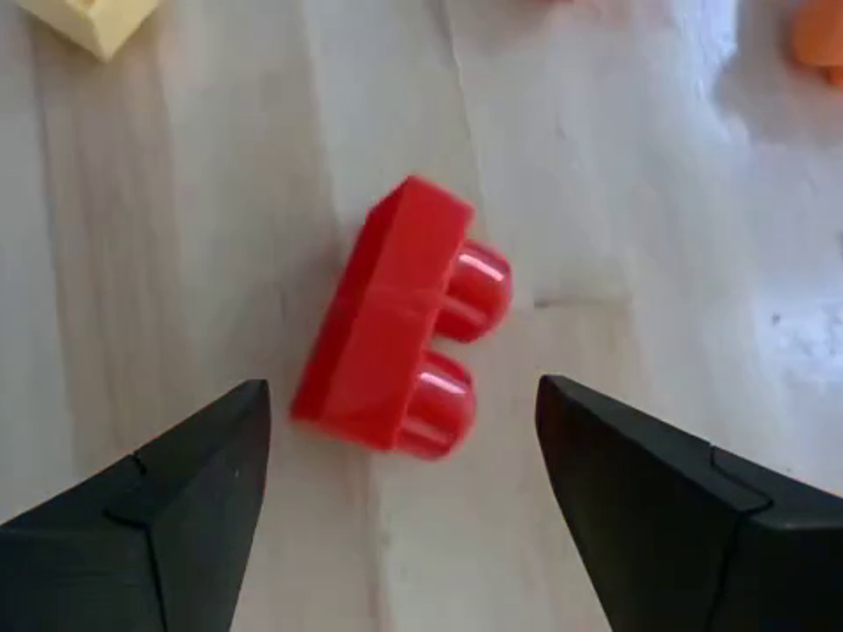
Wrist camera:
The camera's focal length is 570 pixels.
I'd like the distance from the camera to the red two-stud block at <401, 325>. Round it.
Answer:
Somewhere near 13 cm.
